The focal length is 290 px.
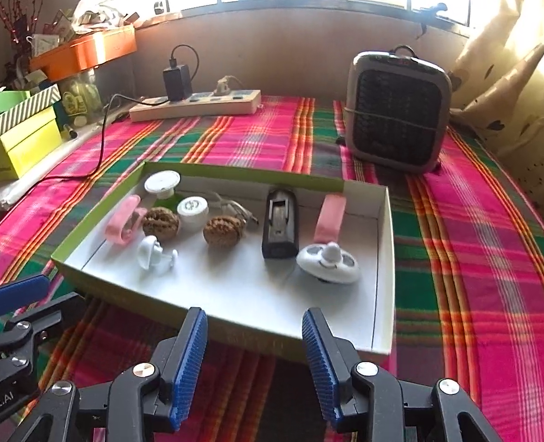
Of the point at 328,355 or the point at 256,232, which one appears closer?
the point at 328,355

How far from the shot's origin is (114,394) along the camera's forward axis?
0.188 feet

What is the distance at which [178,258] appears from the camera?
216 millimetres

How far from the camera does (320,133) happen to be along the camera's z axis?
15.64 inches

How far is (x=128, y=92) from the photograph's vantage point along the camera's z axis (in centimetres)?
62.6

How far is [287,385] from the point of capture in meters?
0.143

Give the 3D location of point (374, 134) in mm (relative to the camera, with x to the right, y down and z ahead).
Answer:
(115, -98, 295)

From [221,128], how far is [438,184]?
1.042 feet

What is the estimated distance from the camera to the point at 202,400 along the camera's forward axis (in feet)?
0.442

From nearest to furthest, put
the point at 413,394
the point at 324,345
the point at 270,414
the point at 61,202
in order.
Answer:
1. the point at 413,394
2. the point at 324,345
3. the point at 270,414
4. the point at 61,202

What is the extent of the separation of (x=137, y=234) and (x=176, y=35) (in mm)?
574

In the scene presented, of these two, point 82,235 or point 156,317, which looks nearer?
point 156,317

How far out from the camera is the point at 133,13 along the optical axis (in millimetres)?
489

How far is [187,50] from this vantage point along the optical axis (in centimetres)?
57.8

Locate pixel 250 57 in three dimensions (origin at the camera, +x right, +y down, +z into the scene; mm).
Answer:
(-43, -371, 569)

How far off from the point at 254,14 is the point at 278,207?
1.713ft

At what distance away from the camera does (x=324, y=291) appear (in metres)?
0.190

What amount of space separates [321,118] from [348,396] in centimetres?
44.7

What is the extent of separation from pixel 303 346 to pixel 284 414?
0.139 feet

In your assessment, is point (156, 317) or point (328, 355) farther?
point (156, 317)

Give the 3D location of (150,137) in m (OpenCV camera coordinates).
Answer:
(-0.193, -0.138, 0.417)

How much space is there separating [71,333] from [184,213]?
0.447 ft

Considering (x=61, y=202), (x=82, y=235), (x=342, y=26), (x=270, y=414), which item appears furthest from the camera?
(x=342, y=26)
